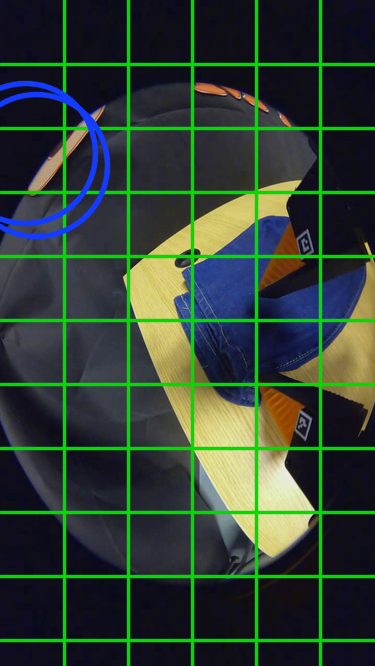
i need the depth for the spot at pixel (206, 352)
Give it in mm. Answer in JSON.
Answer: {"result_mm": 196}
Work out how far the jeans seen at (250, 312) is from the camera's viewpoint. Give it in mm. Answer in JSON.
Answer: {"result_mm": 192}
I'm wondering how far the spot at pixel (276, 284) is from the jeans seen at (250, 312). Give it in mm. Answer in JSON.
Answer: {"result_mm": 94}
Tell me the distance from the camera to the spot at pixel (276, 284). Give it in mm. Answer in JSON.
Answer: {"result_mm": 100}
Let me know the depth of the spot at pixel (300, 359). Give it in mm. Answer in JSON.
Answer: {"result_mm": 135}
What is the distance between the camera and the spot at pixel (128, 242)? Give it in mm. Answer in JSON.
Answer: {"result_mm": 353}
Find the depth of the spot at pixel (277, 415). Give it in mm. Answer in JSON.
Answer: {"result_mm": 90}
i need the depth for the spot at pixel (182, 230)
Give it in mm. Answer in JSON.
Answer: {"result_mm": 413}
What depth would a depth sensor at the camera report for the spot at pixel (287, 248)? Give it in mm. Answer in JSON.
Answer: {"result_mm": 77}
